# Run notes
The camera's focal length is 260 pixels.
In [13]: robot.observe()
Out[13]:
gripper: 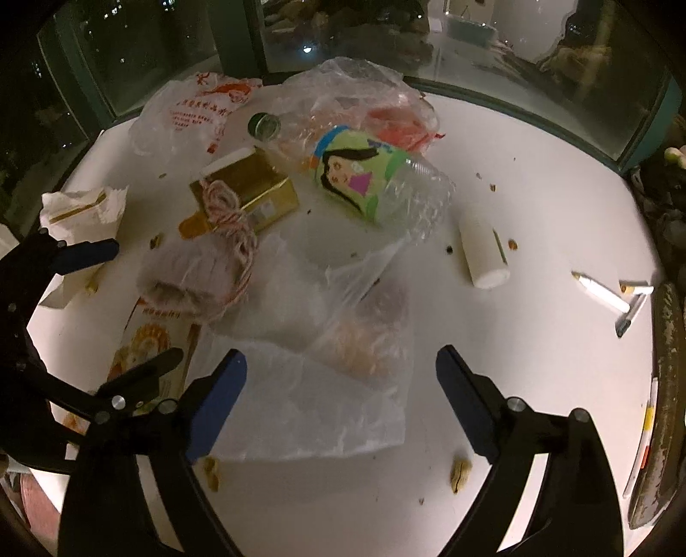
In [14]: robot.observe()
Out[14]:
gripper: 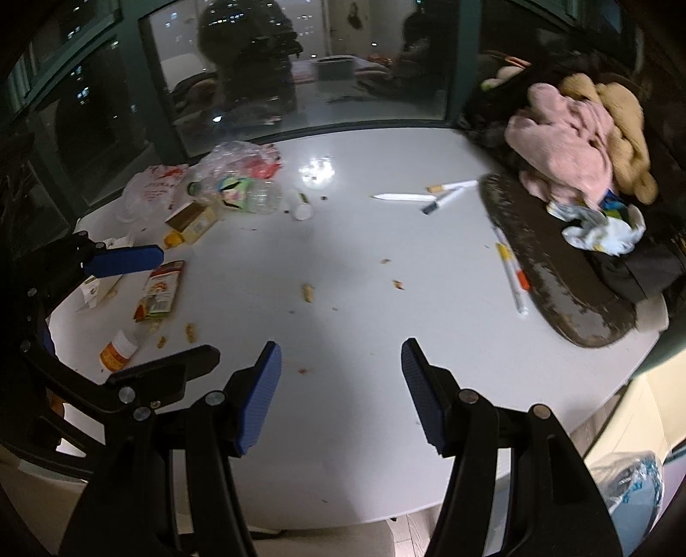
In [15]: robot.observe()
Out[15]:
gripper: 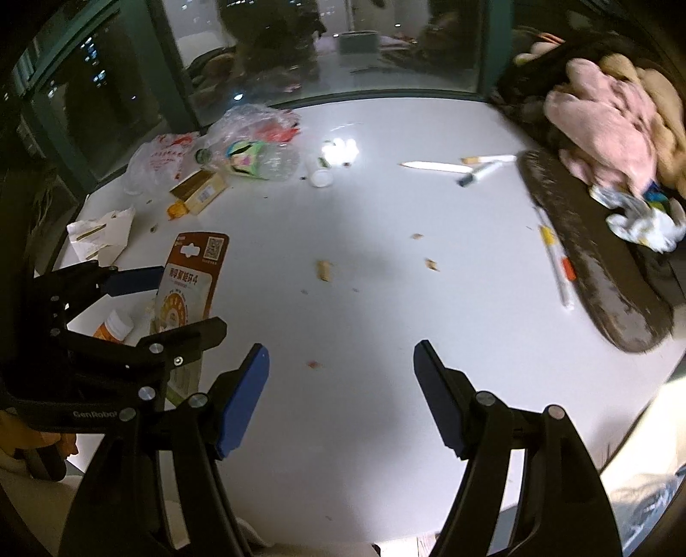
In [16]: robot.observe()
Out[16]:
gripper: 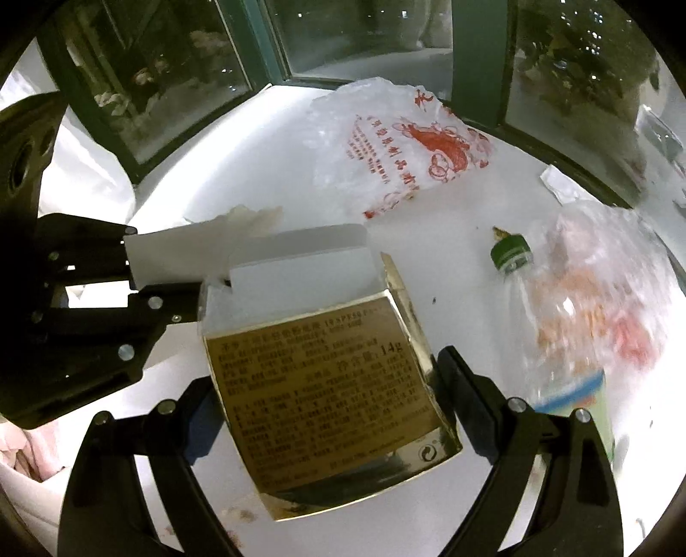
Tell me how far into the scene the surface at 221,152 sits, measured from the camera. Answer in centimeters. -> 36.8cm
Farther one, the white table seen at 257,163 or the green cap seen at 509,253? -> The white table
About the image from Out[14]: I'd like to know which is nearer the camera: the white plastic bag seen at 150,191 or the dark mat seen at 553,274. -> The dark mat
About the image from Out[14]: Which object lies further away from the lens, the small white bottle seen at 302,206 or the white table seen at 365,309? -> The small white bottle
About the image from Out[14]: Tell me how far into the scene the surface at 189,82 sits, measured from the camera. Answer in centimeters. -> 42.5cm
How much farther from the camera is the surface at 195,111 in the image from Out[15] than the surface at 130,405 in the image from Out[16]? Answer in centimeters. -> 31.6cm
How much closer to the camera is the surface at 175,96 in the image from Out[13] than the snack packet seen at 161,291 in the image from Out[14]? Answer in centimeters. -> 11.9cm
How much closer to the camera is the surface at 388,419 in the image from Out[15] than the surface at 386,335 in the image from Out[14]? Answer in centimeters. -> 10.0cm
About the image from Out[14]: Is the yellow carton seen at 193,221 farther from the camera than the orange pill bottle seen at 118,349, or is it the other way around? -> The yellow carton
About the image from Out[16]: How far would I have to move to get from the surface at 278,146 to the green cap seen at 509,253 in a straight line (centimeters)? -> 32.6cm
